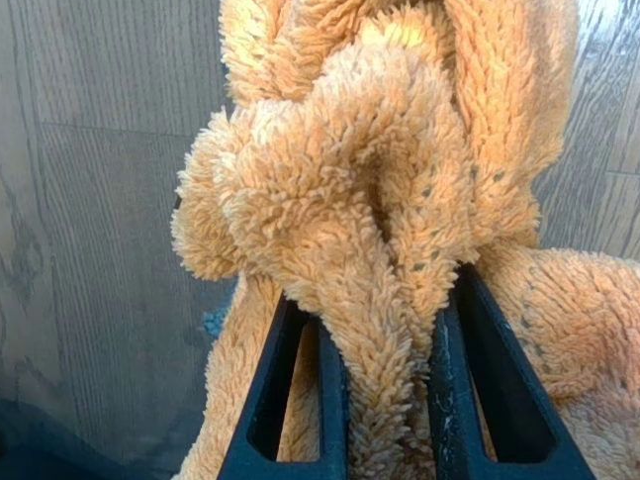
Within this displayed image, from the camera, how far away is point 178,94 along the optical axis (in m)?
0.425

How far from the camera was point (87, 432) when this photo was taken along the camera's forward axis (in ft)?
1.741

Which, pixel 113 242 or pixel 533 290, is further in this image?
pixel 113 242

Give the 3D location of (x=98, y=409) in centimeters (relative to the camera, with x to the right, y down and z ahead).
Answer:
(-18.4, 14.1, 52.1)

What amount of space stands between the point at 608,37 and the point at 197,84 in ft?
0.864

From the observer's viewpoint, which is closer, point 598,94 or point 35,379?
point 598,94

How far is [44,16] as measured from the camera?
1.350 ft

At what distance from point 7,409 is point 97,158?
24.0cm

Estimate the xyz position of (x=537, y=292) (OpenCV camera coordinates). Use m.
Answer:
(0.042, 0.010, 0.121)

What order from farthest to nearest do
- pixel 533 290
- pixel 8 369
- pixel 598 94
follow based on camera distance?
pixel 8 369 → pixel 598 94 → pixel 533 290

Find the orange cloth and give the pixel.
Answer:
(386, 155)

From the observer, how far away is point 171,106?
0.428 metres

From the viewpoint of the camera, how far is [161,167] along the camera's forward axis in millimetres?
444

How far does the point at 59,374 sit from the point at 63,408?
0.034 m

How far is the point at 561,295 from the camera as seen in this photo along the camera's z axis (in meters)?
0.120

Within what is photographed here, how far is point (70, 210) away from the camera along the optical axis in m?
0.459

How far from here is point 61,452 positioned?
1.772 feet

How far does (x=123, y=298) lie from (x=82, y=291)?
0.031 meters
